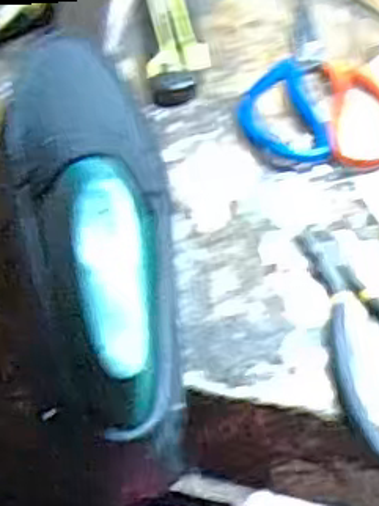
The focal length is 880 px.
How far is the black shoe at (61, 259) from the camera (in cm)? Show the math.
Edge pixels: (75, 38), (108, 442)
Actual span across the line of sight ≈ 21.3 cm
Span in pixels = √((108 − 75)² + (442 − 38)²) = 405 px
Depth = focal length × actual span ÷ span in pixels = 880 × 21.3 ÷ 405 = 46.3 cm
